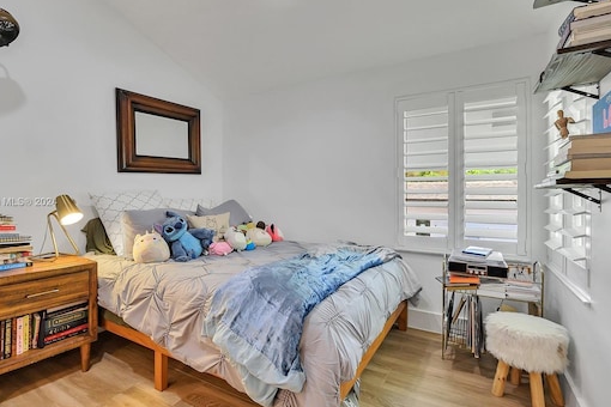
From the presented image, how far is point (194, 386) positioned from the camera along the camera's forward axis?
75.9 inches

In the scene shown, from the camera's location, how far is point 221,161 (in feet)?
12.7

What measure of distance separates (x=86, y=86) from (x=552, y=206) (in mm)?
3599

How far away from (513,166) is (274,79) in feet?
7.48

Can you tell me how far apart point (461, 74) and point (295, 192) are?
1.81 m

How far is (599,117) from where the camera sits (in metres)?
1.42

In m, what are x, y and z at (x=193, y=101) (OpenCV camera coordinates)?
(-1.24, -1.12, 3.47)

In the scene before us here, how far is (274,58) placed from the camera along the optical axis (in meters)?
3.03

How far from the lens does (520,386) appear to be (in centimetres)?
202

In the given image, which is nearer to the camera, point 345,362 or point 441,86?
point 345,362

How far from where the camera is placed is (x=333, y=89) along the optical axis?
3187 mm

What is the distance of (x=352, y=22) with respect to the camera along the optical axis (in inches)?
98.2

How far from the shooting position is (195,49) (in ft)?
10.0

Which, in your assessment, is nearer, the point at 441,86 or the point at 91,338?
the point at 91,338

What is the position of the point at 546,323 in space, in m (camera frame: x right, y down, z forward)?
(1.32, 0.67, 1.87)

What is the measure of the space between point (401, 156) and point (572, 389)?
6.04 feet

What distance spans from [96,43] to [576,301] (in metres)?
3.76

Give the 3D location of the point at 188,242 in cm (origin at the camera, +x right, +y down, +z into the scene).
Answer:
(-88, 29, 238)

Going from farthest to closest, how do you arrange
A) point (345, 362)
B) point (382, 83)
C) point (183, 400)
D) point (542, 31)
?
point (382, 83), point (542, 31), point (183, 400), point (345, 362)

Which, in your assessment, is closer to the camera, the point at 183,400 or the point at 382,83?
the point at 183,400

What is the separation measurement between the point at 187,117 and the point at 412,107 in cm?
225

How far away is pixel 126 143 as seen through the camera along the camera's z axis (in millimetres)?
2822

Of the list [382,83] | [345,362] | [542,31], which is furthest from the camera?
[382,83]
